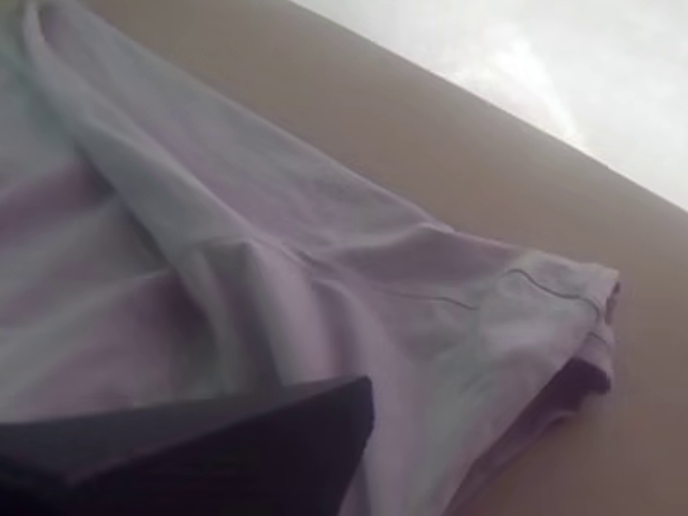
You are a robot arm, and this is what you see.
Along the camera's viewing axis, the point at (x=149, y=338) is 311 mm out.
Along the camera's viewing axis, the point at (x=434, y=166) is 445 mm out.
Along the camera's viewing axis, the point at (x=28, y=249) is 361 mm out.
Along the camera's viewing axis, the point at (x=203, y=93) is 490 mm out.
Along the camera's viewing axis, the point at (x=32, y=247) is 362 mm out.
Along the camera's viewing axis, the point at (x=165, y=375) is 300 mm out.
